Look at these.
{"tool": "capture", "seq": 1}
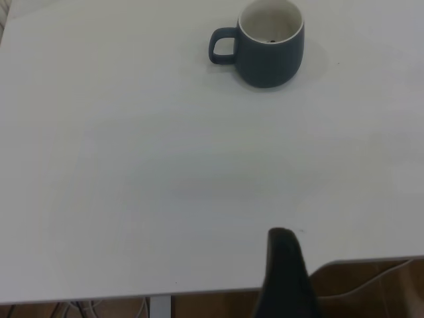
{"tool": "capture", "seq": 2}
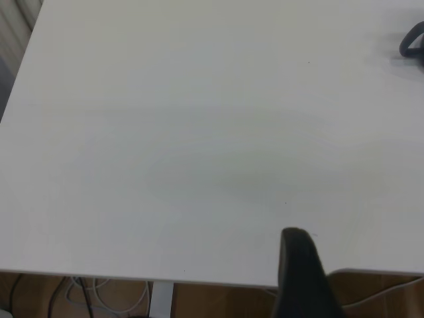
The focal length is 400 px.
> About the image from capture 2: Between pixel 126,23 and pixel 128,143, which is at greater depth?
pixel 126,23
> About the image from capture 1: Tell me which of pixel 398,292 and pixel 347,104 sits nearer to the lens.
pixel 347,104
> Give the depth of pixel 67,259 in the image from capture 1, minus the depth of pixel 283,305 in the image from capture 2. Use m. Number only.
0.387
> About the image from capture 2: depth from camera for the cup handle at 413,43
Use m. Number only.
0.568
